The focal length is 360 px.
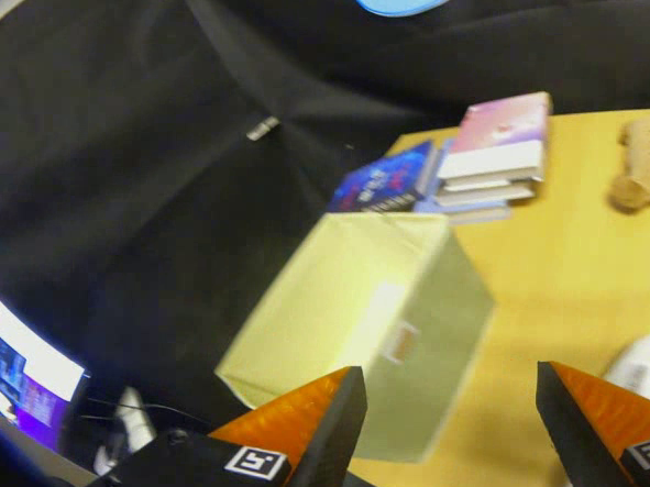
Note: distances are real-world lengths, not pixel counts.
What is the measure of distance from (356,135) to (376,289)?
0.66 m

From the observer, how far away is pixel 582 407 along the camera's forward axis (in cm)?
8.1

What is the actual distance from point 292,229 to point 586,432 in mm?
1077

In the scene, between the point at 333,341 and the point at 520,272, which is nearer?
the point at 520,272

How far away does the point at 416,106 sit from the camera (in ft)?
2.75

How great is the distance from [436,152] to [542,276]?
0.36 m

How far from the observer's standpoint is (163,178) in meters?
0.96

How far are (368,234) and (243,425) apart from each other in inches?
14.65

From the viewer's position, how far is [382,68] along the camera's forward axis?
79.9 centimetres

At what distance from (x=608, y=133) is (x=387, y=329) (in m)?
0.56

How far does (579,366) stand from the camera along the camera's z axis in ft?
0.93

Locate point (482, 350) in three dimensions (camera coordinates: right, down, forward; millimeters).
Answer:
(176, 149, 380)

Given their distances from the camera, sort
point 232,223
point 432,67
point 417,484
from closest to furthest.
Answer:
point 417,484, point 432,67, point 232,223

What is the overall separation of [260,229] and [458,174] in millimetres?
718

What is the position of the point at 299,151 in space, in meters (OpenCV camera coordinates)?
(-0.093, -0.329, 1.119)

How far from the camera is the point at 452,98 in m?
0.76

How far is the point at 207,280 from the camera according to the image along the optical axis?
101.5cm

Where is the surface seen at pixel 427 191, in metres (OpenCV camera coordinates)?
(0.170, -0.101, 0.586)

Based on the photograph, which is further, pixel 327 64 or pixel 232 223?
pixel 232 223

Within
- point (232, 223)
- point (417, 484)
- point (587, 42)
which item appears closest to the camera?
point (417, 484)

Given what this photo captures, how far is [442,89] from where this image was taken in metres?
0.75

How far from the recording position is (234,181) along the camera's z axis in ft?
3.47

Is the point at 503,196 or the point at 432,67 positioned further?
the point at 432,67
